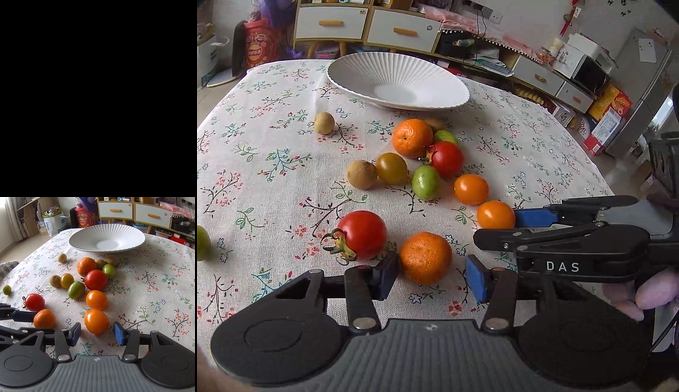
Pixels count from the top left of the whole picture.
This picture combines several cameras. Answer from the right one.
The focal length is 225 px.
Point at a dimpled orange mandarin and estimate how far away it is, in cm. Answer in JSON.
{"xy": [425, 258], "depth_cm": 14.3}
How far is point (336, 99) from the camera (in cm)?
26.6
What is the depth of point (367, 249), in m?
0.139
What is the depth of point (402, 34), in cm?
90.9
